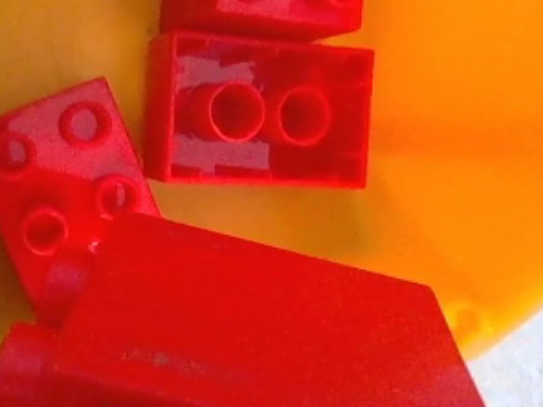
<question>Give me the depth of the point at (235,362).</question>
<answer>6.2 cm</answer>
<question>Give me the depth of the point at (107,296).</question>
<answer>6.6 cm</answer>
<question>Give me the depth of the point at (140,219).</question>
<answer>8.4 cm</answer>
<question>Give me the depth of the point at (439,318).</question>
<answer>8.2 cm</answer>
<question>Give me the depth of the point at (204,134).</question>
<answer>15.0 cm</answer>
